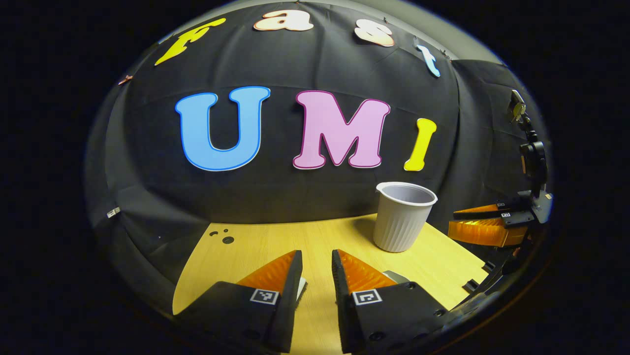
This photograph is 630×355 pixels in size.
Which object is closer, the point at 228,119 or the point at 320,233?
the point at 228,119

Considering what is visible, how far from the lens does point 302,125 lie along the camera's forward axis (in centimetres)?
47.5

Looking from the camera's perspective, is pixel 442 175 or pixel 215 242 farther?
pixel 442 175

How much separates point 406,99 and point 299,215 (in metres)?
0.717

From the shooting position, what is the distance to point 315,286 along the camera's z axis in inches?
13.80

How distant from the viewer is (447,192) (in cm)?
70.8

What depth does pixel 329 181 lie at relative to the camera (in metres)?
0.579

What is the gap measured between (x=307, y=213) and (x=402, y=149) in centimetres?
50.5

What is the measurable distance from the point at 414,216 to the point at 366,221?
31.3 centimetres

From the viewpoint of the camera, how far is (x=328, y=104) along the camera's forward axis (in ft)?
1.489

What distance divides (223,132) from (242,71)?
235 millimetres

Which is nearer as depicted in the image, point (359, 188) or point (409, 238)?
point (409, 238)

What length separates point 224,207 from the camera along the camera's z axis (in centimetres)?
53.2

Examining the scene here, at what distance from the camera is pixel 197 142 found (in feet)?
1.299

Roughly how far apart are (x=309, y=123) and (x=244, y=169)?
10.75 inches

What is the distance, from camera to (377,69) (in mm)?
420

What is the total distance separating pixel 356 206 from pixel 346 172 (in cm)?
18.9

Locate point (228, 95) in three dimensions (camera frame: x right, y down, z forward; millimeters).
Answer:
(-268, -293, 366)

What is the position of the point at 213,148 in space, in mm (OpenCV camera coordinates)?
(-325, -114, 423)

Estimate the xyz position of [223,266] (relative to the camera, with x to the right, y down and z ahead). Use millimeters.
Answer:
(-299, 324, 373)

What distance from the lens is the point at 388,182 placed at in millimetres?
556
